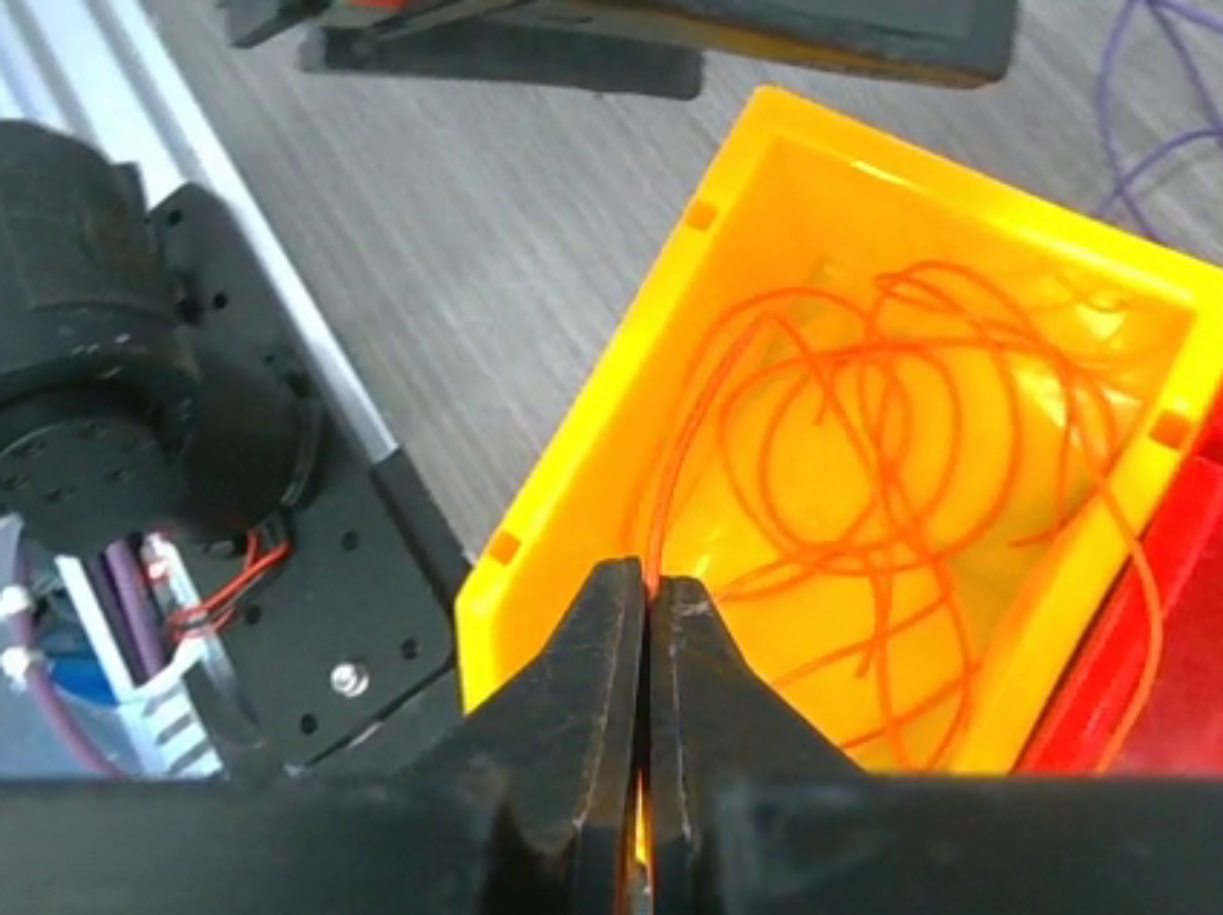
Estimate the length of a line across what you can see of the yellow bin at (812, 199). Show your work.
True span ≈ 11.9 cm
Opposite edges: (604, 352), (1087, 620)
Span in the image = √((1087 - 604)² + (620 - 352)²) = 552 px
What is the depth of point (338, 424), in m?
0.359
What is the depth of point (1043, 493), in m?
0.297
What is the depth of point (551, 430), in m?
0.346
